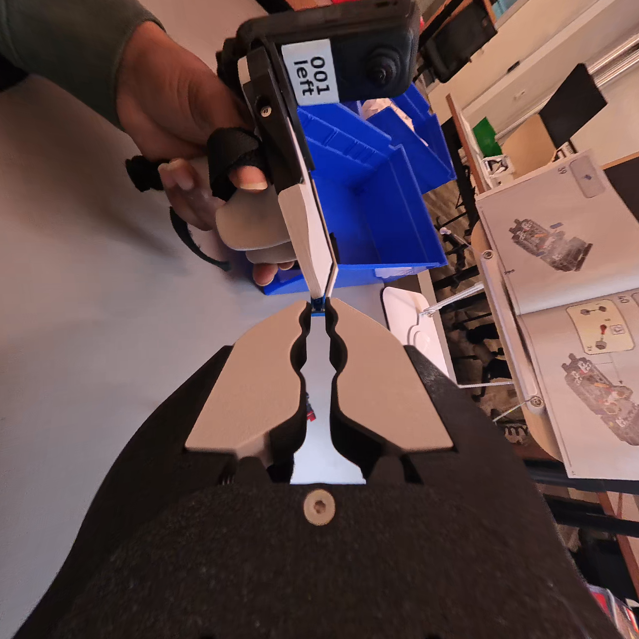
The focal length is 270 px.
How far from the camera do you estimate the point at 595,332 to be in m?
0.292

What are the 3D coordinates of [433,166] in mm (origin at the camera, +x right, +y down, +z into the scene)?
(252, -337, 593)

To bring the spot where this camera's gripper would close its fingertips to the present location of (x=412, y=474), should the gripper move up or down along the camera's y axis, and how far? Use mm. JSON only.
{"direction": "down", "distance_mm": 43}

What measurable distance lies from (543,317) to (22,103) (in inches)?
20.75

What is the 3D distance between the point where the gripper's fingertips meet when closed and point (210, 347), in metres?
0.140

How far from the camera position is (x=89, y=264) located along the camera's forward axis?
198mm

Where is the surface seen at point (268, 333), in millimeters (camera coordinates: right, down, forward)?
(-20, 6, 102)

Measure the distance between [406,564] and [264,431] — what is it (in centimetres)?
3.8

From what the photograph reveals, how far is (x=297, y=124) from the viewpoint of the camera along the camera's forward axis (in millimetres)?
155

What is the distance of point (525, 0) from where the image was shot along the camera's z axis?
366.3 centimetres

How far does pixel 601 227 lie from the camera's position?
300 mm

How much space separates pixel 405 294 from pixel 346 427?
470 millimetres

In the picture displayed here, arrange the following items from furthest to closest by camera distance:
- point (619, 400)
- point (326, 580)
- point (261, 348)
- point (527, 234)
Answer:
point (527, 234)
point (619, 400)
point (261, 348)
point (326, 580)

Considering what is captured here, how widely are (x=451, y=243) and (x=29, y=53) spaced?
3.264m

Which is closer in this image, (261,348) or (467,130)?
(261,348)

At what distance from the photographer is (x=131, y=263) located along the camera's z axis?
0.217m

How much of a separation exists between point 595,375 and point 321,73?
1.255 feet

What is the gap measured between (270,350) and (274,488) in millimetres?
48

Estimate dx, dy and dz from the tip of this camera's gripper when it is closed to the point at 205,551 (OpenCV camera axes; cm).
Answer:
(-1.8, 4.6, -10.0)

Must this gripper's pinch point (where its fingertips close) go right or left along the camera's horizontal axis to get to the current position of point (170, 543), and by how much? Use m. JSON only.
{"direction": "left", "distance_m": 0.025}

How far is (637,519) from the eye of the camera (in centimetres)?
125.2

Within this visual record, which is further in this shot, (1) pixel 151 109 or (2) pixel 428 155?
(2) pixel 428 155

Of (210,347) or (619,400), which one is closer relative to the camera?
(210,347)

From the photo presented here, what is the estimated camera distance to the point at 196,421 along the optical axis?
0.228 ft

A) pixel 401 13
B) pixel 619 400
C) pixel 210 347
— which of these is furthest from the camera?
pixel 619 400

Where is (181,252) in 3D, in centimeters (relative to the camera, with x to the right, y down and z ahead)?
(-12.7, -6.2, 24.8)

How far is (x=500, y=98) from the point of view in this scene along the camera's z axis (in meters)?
3.926
